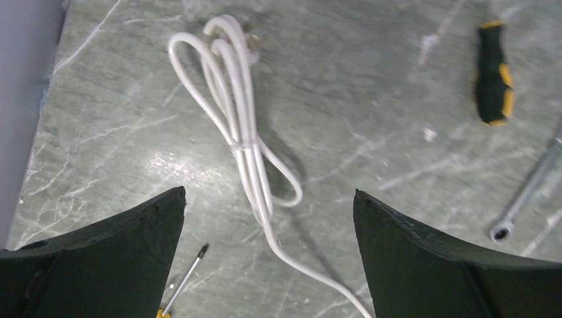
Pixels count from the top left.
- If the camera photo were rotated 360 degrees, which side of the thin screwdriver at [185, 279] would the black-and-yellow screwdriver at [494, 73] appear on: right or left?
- Right.
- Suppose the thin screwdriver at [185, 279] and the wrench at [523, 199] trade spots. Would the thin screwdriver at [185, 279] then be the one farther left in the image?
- No.
